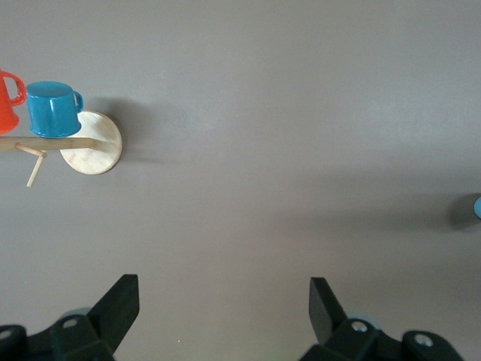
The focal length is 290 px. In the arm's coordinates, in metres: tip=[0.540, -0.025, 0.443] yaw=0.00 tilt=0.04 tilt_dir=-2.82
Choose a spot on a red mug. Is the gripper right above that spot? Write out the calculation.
Red mug: pixel (9, 119)
Going straight down, the gripper lands at: (246, 191)
Gap right in the image ≈ -0.281 m
Gap up in the image ≈ 0.125 m
Image right, in the arm's axes = (cos(yaw), sin(yaw)) = (cos(0.00), sin(0.00)) = (1.000, 0.000)
Image up, in the arm's axes = (-sin(yaw), cos(yaw)) = (0.000, 1.000)
Move = gap right * image right + gap up * image up = -0.281 * (1.000, 0.000) + 0.125 * (0.000, 1.000) = (-0.281, 0.125) m
New position = tip + move = (0.540, -0.025) + (-0.281, 0.125) = (0.259, 0.100) m
Length of the move = sqrt((-0.281)^2 + 0.125^2) = 0.308 m
Lined up (within 0.02 m)? 0.308 >= 0.02, so no
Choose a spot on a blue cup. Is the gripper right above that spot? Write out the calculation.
Blue cup: pixel (54, 103)
Going straight down, the gripper lands at: (246, 191)
Gap right in the image ≈ -0.287 m
Gap up in the image ≈ 0.161 m
Image right, in the arm's axes = (cos(yaw), sin(yaw)) = (cos(0.00), sin(0.00)) = (1.000, 0.000)
Image up, in the arm's axes = (-sin(yaw), cos(yaw)) = (0.000, 1.000)
Move = gap right * image right + gap up * image up = -0.287 * (1.000, 0.000) + 0.161 * (0.000, 1.000) = (-0.287, 0.161) m
New position = tip + move = (0.540, -0.025) + (-0.287, 0.161) = (0.253, 0.136) m
Length of the move = sqrt((-0.287)^2 + 0.161^2) = 0.329 m
Lined up (within 0.02 m)? 0.329 >= 0.02, so no
